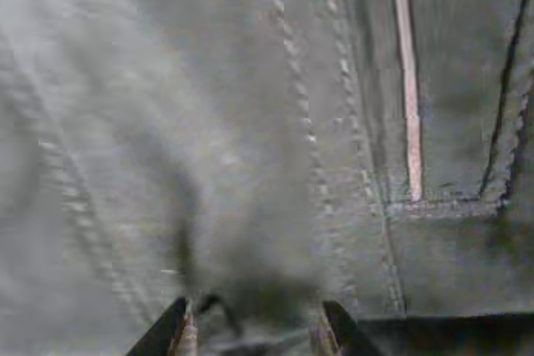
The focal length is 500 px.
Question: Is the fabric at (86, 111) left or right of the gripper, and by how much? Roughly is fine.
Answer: left: 36 mm

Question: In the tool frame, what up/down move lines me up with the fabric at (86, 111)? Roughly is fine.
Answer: up: 33 mm

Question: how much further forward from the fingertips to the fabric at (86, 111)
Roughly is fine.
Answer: 27 mm

